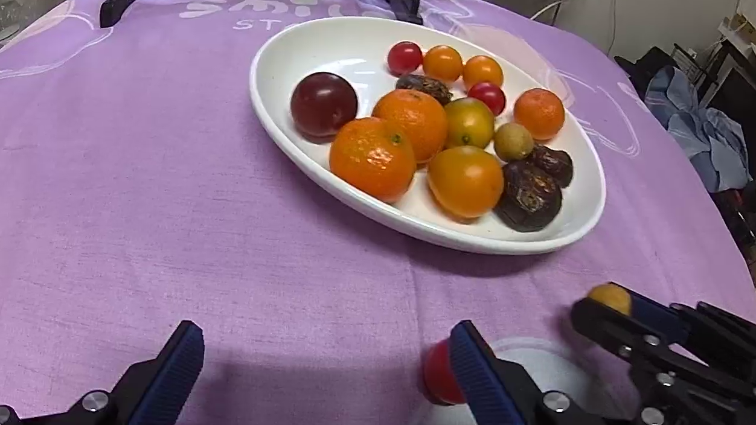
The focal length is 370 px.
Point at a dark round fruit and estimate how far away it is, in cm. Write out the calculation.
Position in the image: (322, 101)
Opposite edges: (295, 125), (348, 82)
Apparent size = sqrt((348 - 295)^2 + (125 - 82)^2) = 68 px
Physical size: about 3.8 cm
Distance from the camera = focal length * physical size / apparent size = 370 * 3.8 / 68 = 20.7 cm
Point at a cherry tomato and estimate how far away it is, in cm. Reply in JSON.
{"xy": [406, 54], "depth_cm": 26.8}
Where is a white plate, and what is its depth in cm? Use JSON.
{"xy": [346, 46], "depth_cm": 28.3}
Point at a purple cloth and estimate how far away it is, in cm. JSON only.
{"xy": [104, 177], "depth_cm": 18.4}
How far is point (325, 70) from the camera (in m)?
0.269
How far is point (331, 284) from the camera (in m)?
0.168
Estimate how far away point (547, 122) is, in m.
0.240
